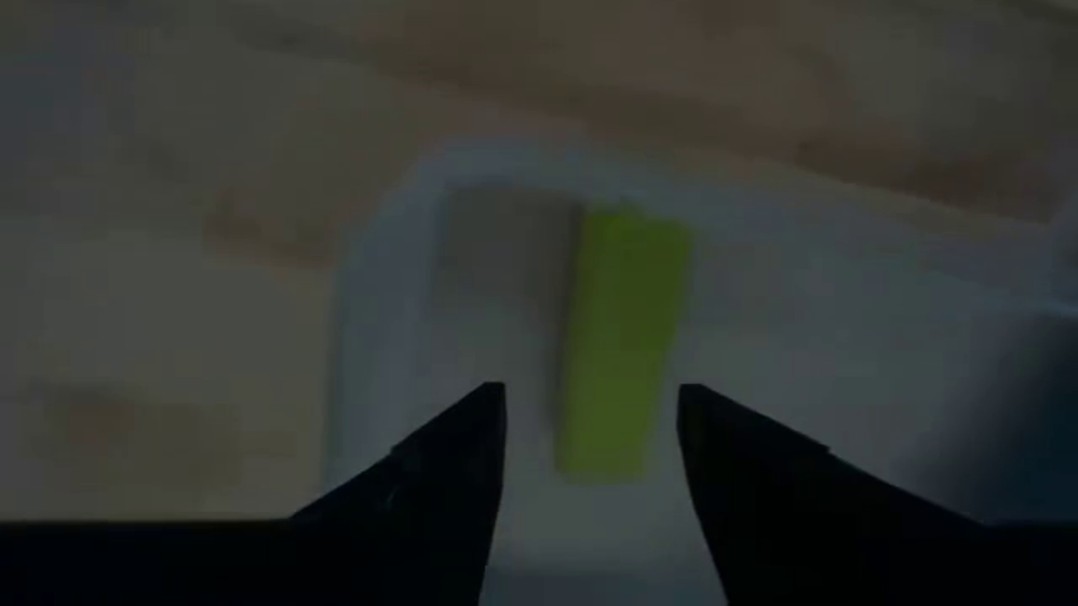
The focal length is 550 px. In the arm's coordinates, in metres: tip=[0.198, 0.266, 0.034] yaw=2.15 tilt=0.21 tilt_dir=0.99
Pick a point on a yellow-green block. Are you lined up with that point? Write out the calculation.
Yellow-green block: at (627, 303)
Going straight down, the gripper lands at: (573, 304)
Gap right in the image ≈ 0.014 m
Gap up in the image ≈ -0.001 m
Image right, in the arm's axes = (cos(yaw), sin(yaw)) = (cos(2.15), sin(2.15)) = (-0.547, 0.837)
Image up, in the arm's axes = (-sin(yaw), cos(yaw)) = (-0.837, -0.547)
Move = gap right × image right + gap up × image up = 0.014 × (-0.547, 0.837) + (-0.001) × (-0.837, -0.547) = (-0.007, 0.012) m
Goal = tip + move = (0.198, 0.266) + (-0.007, 0.012) = (0.191, 0.278) m
Length of the move = √((-0.007)² + 0.012²) = 0.014 m
Lined up (within 0.02 m)? 0.014 < 0.02, so yes
